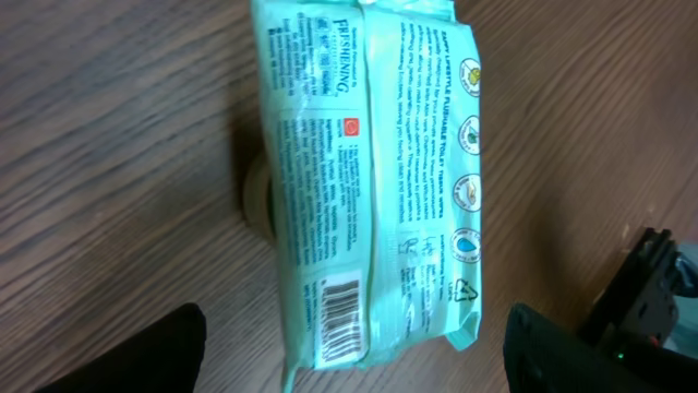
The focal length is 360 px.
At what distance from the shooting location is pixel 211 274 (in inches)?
7.35

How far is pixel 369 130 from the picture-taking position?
10.5 cm

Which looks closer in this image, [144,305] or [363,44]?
[363,44]

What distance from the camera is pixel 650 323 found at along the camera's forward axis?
1.042ft

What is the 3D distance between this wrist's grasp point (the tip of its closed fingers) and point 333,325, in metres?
0.012

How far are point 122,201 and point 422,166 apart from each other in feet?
0.471

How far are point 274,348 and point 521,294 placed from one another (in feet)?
0.665

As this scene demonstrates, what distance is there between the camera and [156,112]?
173mm

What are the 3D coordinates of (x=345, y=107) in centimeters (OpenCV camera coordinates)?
(-0.1, -2.6, 10.2)

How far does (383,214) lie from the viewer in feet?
0.357

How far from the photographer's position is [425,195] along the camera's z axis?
0.114m

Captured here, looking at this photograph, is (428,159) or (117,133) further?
(117,133)

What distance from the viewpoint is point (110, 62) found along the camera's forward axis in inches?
6.48

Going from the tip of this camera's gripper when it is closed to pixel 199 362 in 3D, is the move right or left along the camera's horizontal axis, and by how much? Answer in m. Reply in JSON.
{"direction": "left", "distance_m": 0.039}

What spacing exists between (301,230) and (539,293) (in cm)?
27.2

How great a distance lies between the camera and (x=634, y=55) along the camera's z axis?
0.348m

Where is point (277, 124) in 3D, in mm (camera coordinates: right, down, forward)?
(-20, -20, 98)

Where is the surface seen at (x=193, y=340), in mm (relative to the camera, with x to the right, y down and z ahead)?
(-39, 36, 88)

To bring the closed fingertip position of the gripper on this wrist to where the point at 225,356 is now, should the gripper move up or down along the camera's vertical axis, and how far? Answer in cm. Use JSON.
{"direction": "down", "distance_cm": 5.2}

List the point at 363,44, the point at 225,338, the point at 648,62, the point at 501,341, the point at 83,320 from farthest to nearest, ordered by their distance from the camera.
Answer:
the point at 648,62
the point at 501,341
the point at 225,338
the point at 83,320
the point at 363,44

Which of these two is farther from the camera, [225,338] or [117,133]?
[225,338]

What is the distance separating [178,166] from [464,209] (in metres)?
0.140

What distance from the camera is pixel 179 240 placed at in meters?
0.180

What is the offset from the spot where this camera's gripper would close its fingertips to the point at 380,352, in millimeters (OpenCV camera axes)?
(11, 16, 18)

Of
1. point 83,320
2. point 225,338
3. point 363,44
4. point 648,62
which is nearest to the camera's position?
point 363,44

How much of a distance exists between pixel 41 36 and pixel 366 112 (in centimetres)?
15.5

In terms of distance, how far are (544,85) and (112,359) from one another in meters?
0.332
